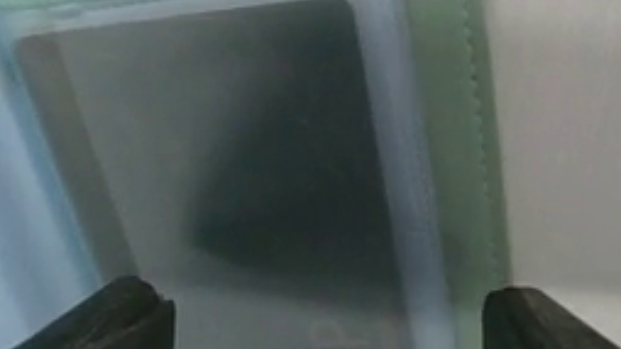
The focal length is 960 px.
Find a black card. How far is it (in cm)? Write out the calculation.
Pixel: (209, 133)
Endpoints: (94, 251), (388, 200)
Apparent span = sqrt((388 - 94)^2 + (251 - 200)^2) = 298 px
Real span: about 5.4 cm
Depth = focal length * real span / apparent span = 960 * 5.4 / 298 = 17.4 cm
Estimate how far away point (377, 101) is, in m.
0.15
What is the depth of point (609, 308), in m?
0.17
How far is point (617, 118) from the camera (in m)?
0.16
